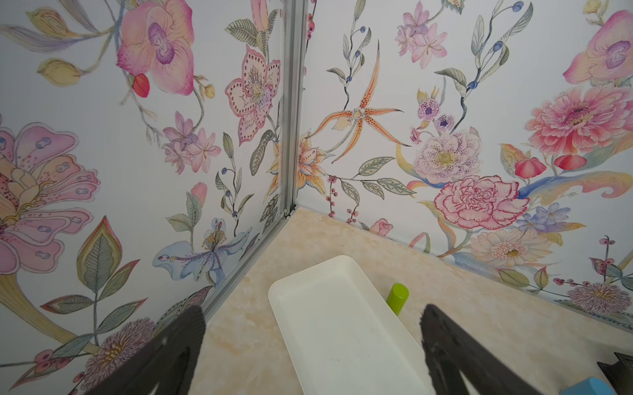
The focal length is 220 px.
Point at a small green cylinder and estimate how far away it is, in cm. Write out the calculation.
Location: (399, 294)
Edge pixels: (391, 309), (403, 285)
Size in the image = √((403 − 391)² + (309 − 285)²) = 27 px
Real size ≈ 4.7 cm
Depth = focal length × real size ÷ size in the image = 220 × 4.7 ÷ 27 = 38.3 cm
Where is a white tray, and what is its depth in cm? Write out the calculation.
Location: (354, 351)
Edge pixels: (292, 360), (399, 320)
Size in the image = √((399 − 292)² + (360 − 320)²) = 114 px
Real size ≈ 18.6 cm
Depth = focal length × real size ÷ size in the image = 220 × 18.6 ÷ 114 = 35.9 cm
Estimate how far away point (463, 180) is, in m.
0.471
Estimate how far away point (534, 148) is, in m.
0.398
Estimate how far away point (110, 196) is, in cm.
24.3
